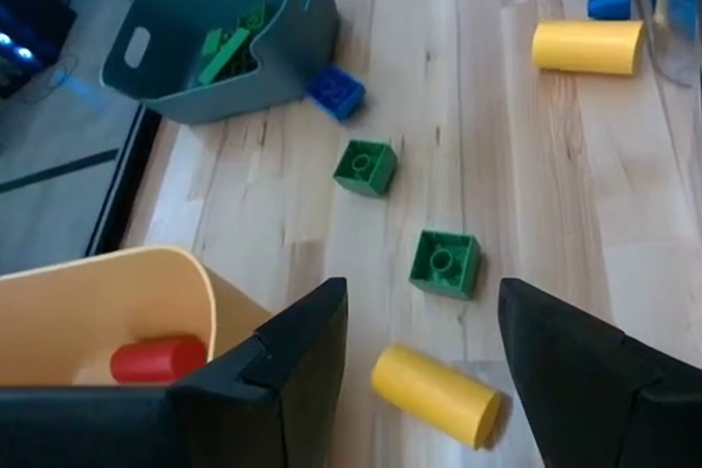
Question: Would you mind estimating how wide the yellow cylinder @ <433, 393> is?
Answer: roughly 3.0 cm

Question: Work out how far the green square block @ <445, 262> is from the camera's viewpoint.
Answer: roughly 26.4 cm

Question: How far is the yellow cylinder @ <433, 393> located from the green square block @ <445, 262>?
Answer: roughly 7.5 cm

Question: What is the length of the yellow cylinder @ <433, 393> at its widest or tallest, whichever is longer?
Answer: roughly 7.3 cm

